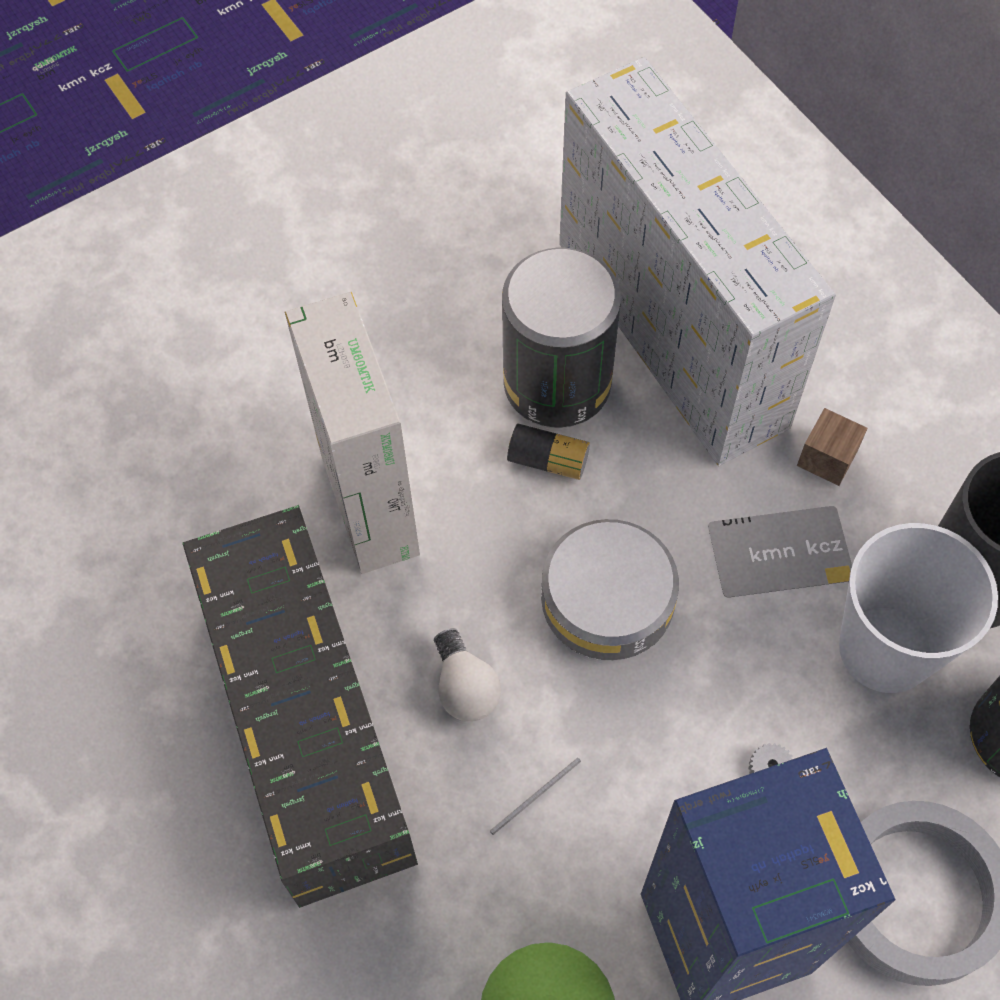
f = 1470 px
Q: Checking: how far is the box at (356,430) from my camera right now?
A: 795 millimeters
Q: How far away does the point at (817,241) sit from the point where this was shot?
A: 1062 millimeters
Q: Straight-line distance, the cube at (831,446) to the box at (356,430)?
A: 331 millimeters
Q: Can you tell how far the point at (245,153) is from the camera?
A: 1104 millimeters
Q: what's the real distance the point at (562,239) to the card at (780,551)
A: 277 millimeters
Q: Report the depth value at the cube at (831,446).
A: 952 millimeters
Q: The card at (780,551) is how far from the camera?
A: 952 millimeters
